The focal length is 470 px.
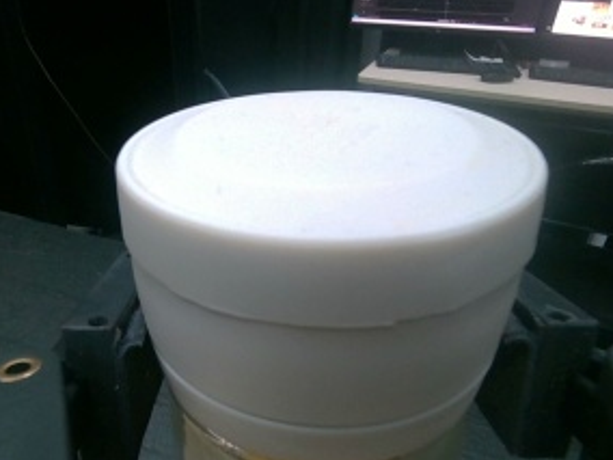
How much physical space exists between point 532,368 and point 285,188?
1.92 inches

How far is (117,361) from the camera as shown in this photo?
6.7cm

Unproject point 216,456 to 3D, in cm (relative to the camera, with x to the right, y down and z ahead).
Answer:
(-1.4, 3.5, 7.0)

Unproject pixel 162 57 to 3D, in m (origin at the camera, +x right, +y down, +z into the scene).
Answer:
(-0.464, -0.557, 1.480)

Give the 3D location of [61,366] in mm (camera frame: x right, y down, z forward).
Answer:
(-36, 20, 65)

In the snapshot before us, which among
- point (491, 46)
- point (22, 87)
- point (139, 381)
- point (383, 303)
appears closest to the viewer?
point (383, 303)

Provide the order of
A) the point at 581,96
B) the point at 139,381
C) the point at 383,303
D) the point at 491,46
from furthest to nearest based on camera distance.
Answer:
1. the point at 491,46
2. the point at 581,96
3. the point at 139,381
4. the point at 383,303

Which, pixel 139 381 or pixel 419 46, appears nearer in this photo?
pixel 139 381

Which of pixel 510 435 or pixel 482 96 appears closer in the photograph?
pixel 510 435

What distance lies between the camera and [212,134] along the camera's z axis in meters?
0.07

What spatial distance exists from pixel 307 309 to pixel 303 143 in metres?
0.03

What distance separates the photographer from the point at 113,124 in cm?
144.3

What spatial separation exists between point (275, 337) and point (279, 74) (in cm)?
264.9

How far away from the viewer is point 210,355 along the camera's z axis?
5.8 centimetres

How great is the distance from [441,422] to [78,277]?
11.33 inches

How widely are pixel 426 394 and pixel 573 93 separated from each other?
1.92 m

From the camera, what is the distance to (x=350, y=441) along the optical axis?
0.06 m

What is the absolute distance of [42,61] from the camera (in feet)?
3.97

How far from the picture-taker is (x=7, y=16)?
1097mm

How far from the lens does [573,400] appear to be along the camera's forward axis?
75 mm

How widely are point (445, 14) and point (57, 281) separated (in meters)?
2.17

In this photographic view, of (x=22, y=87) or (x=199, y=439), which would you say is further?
(x=22, y=87)

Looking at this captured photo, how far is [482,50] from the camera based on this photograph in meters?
2.12
